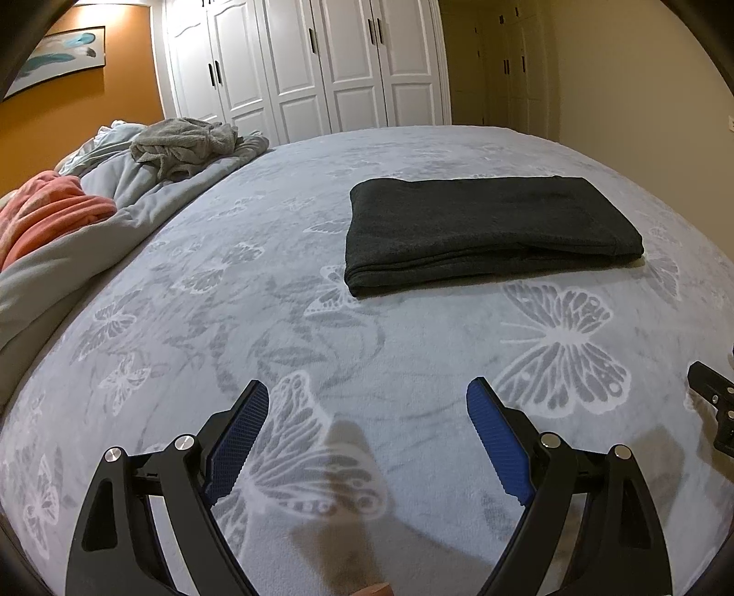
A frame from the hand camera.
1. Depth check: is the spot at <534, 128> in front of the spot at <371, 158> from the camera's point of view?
nope
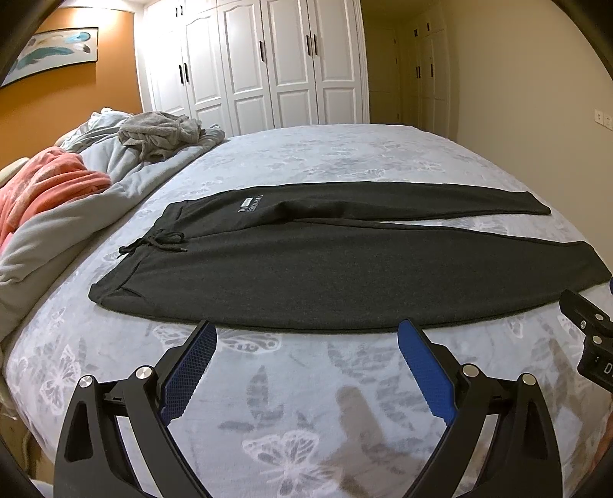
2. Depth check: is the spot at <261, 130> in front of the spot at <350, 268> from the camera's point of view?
nope
